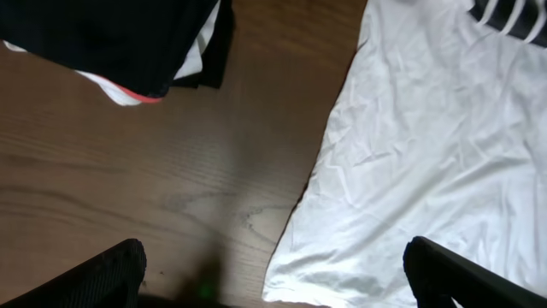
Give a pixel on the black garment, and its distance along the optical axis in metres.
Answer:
[111,43], 0.232 metres

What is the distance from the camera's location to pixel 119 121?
0.343m

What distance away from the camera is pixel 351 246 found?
0.396 metres

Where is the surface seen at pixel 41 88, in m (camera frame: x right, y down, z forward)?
(-0.280, -0.080, 0.329)

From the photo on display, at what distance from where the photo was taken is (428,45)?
1.072 feet

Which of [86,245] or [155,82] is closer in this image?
[155,82]

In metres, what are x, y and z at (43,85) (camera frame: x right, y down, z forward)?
(-0.277, -0.082, 0.329)

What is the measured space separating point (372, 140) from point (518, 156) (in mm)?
200

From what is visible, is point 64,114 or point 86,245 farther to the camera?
point 86,245

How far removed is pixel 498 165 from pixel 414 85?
16.5 cm

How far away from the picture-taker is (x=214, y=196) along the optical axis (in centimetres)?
37.3

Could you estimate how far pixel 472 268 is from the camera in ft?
0.227

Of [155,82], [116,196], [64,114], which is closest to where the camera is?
[155,82]

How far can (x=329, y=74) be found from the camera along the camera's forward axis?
1.098 ft

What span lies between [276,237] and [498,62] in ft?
1.174

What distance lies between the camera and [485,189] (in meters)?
0.376

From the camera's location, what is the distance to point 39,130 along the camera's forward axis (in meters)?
0.343

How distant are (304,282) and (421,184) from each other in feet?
0.717
